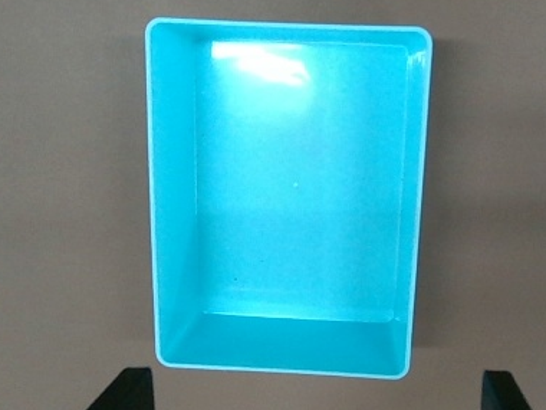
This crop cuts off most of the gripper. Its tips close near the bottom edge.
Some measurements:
### vertical offset of the blue container at 288,127 from the tool axis in the tool frame?
A. 0.092 metres up B. 0.092 metres down
A

### Need to know: does aligning with the blue container at 288,127 require a leftward move of the jaws?
A. Yes B. No
A

### Report the distance the blue container at 288,127 lies ahead of the fingertips along the gripper's heading.
A. 0.749 metres B. 0.245 metres C. 1.310 metres D. 0.429 metres
D

